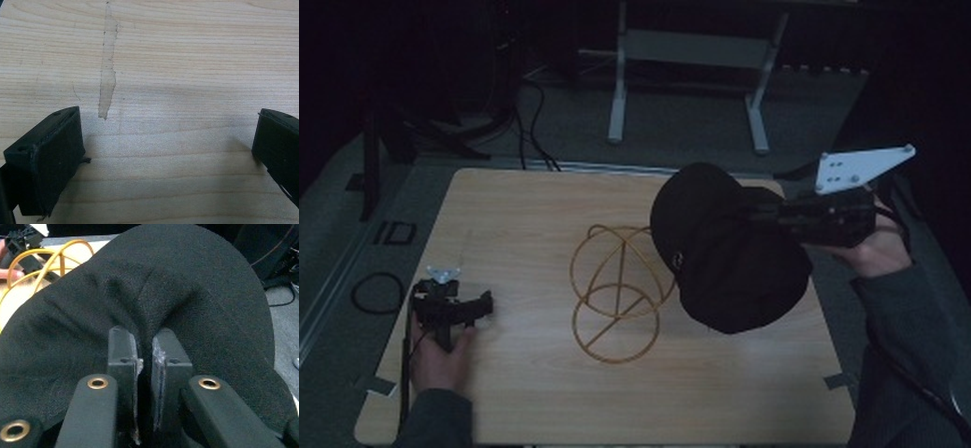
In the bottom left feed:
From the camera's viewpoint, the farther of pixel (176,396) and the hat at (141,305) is the hat at (141,305).
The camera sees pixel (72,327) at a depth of 12.8 cm.
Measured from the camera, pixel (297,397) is 131.3 cm away.
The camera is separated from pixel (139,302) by 11.3 cm.
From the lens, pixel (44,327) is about 12.9 cm away.
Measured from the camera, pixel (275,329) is 159.1 cm away.
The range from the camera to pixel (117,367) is 7.9 cm.
